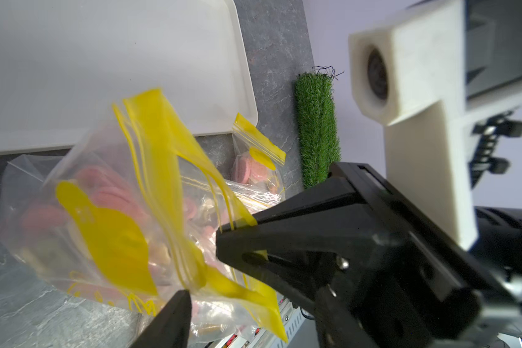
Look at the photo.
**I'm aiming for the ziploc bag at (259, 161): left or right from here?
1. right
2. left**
1

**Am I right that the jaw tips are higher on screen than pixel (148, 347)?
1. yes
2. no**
1

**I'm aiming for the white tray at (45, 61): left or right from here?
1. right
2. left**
2

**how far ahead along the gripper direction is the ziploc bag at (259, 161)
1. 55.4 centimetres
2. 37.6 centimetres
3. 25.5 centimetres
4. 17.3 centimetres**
3

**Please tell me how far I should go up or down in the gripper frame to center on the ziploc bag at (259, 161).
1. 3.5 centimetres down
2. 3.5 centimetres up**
1

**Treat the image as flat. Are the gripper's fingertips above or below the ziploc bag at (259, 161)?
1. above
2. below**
2

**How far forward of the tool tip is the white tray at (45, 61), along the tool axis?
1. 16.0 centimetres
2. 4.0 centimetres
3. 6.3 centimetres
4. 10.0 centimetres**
1

